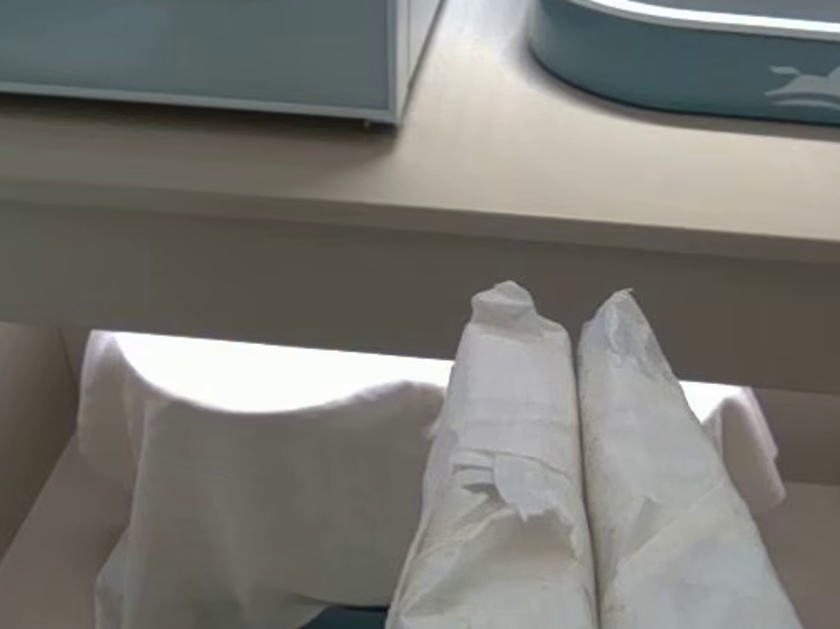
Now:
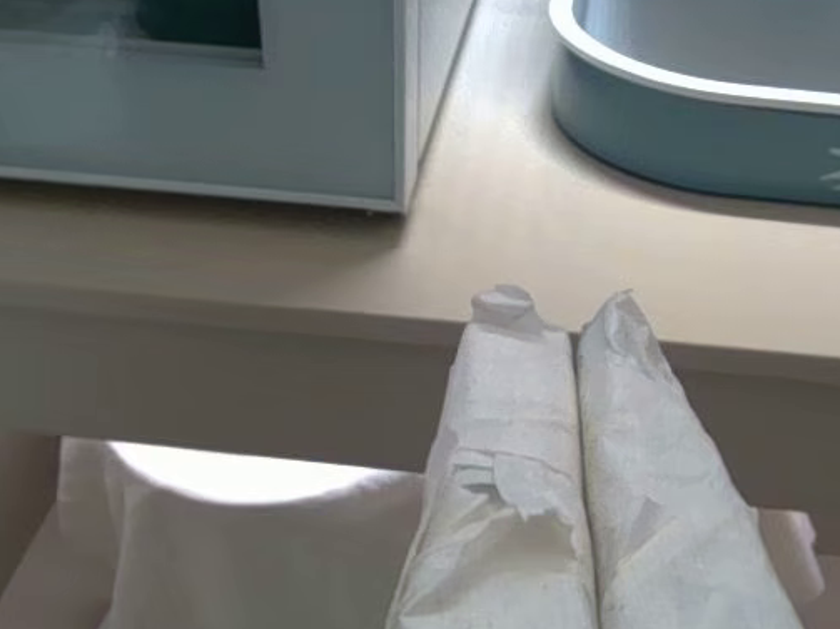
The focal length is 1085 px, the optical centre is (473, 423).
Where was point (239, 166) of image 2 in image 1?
[253, 82]
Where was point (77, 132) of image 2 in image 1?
[110, 54]
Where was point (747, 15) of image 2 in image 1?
out of view
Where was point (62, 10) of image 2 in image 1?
out of view
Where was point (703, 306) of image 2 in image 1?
[658, 198]
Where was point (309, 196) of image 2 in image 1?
[314, 108]
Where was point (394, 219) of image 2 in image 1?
[389, 129]
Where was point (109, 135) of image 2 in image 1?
[138, 56]
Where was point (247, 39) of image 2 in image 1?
out of view
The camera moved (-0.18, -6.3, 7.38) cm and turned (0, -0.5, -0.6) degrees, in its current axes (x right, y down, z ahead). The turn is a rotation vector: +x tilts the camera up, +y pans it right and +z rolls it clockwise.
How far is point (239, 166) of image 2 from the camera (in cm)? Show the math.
Match in image 1: (253, 82)
Lens distortion: small
With the camera's turn undone = (253, 82) rotated by (0, 0.5, 0.6) degrees = (266, 80)
Disparity in y = 80 − 166 = -86 px
Pixels from centre = 80 − 423 = -343 px
Depth = (focal length × move down − pixels from centre × move ahead) ÷ disparity = (1085 × (-6.3) − (-343) × 7.38) ÷ (-86) = (-6835.5 − (-2531.34)) ÷ (-86) = -4304.16 ÷ (-86) = 50.0 cm
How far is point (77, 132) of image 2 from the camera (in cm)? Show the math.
Match in image 1: (110, 54)
Lens distortion: small
With the camera's turn undone = (110, 54) rotated by (0, 0.5, 0.6) degrees = (124, 51)
Disparity in y = 51 − 132 = -81 px
Pixels from centre = 51 − 423 = -372 px
Depth = (focal length × move down − pixels from centre × move ahead) ÷ disparity = (1085 × (-6.3) − (-372) × 7.38) ÷ (-81) = (-6835.5 − (-2745.36)) ÷ (-81) = -4090.14 ÷ (-81) = 50.5 cm
